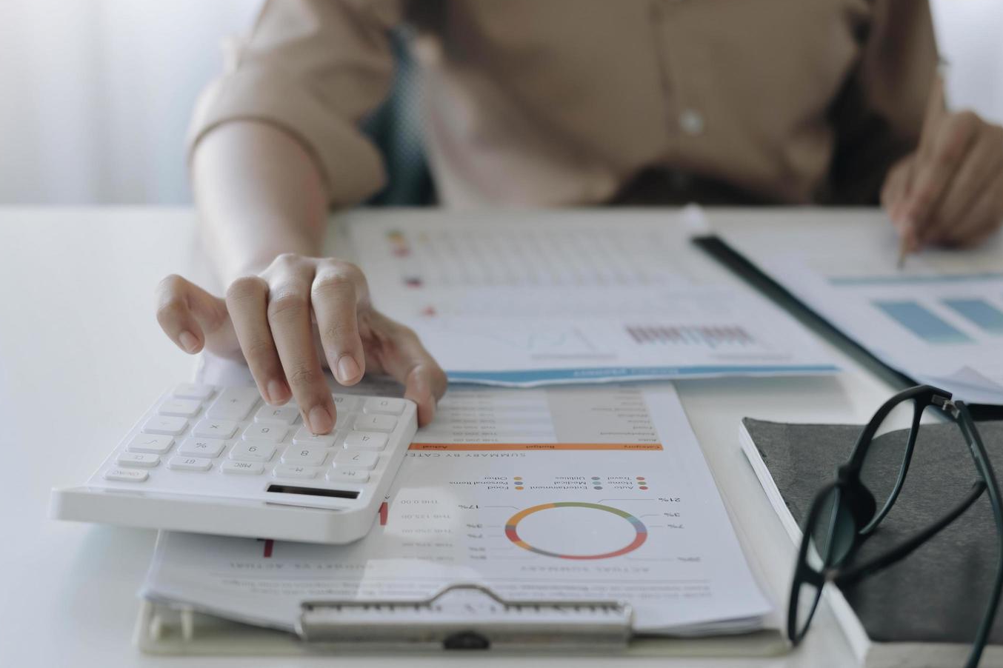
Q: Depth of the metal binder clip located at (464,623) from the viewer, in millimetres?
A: That's 476 mm.
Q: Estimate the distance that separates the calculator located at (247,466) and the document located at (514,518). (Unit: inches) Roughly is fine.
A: Around 4 in.
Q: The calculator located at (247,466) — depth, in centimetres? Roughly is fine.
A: 54 cm or so.
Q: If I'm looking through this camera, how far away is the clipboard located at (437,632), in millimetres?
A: That's 476 mm.
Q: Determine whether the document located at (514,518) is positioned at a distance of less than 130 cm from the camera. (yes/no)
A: Yes.
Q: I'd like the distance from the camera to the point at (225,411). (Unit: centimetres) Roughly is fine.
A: I'd say 58 cm.
